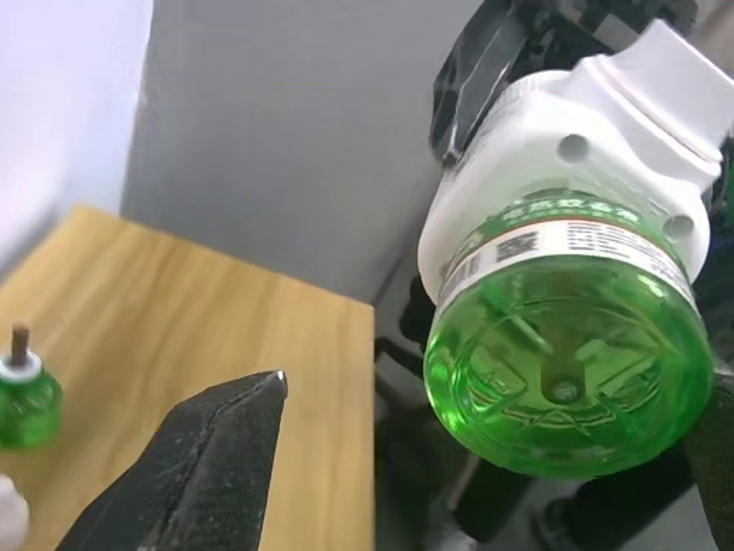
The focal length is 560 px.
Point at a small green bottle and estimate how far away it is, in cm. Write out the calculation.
Position in the image: (22, 391)
Edge pixels: (11, 352), (33, 446)
Size in the image = √((33 − 11)² + (446 − 352)²) = 97 px
Physical size ≈ 5.6 cm
Distance = focal length × physical size / size in the image = 560 × 5.6 / 97 = 32.3 cm
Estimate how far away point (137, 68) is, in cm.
58.2
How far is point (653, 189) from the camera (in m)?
0.106
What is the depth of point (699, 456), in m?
0.089
